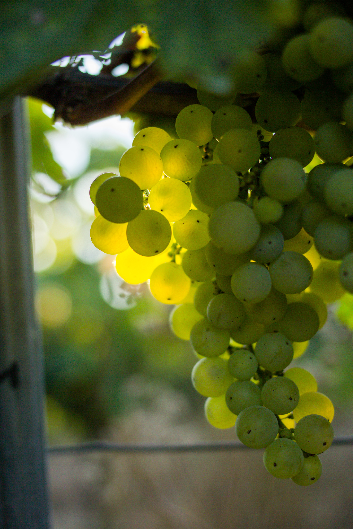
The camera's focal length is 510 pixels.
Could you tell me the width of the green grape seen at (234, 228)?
0.5 inches.
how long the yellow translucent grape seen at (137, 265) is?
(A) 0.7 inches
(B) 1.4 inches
A
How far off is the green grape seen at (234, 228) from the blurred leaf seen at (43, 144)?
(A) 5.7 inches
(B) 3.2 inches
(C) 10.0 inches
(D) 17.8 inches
A
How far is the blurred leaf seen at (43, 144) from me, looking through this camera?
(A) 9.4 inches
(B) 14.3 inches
A
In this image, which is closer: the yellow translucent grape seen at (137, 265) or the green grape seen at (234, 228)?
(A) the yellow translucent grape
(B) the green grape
B
